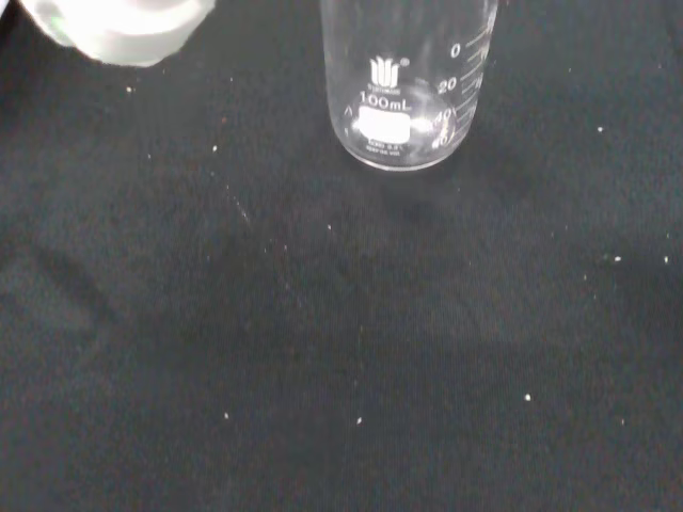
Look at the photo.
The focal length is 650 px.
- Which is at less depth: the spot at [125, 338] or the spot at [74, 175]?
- The spot at [125, 338] is nearer.
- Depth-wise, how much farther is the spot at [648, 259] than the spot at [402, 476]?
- The spot at [648, 259] is farther by 0.032m.
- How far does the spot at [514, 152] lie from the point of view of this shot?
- It's 0.222m away.
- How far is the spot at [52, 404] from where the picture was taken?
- I'd say 0.179m.
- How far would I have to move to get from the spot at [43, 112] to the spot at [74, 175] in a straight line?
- approx 0.033m
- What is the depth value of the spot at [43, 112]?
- About 0.234m from the camera.
